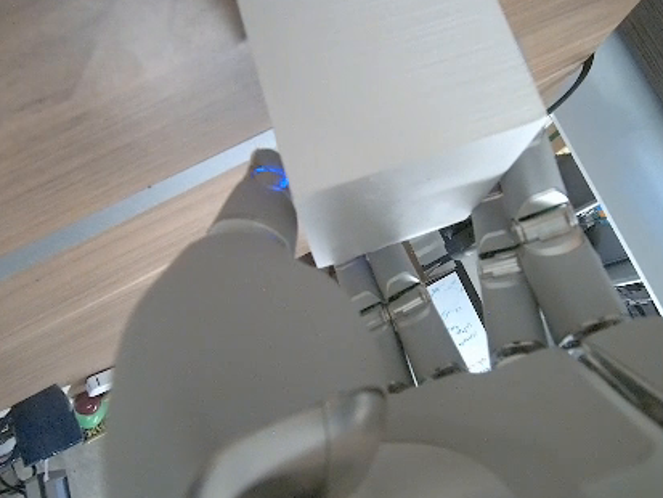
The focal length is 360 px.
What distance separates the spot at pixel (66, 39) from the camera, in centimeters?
I'd estimate 12.0cm.
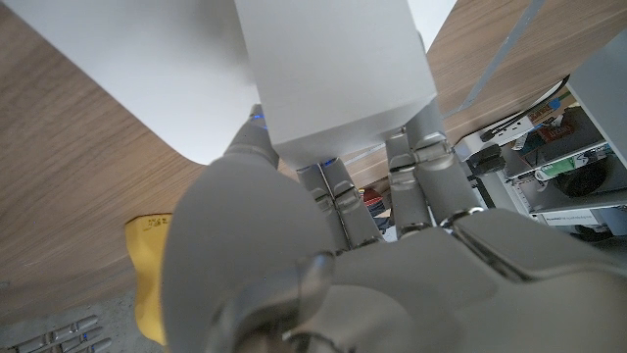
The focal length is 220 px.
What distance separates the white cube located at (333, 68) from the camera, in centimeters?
I'd estimate 7.5cm.
